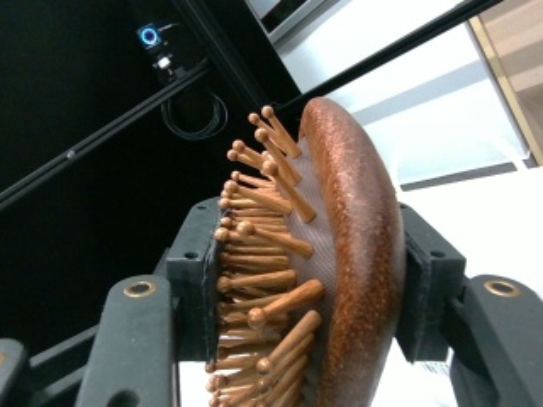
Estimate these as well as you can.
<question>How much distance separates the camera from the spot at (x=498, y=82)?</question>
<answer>Maybe 123.7 cm.</answer>
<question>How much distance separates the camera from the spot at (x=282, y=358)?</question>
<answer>Maybe 7.7 cm.</answer>
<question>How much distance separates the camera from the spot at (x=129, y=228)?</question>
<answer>Maybe 130.4 cm.</answer>
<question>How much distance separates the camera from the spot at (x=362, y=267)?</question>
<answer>Maybe 6.6 cm.</answer>
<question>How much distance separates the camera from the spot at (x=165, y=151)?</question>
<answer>Maybe 141.9 cm.</answer>
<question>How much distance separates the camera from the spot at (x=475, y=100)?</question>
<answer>Maybe 130.4 cm.</answer>
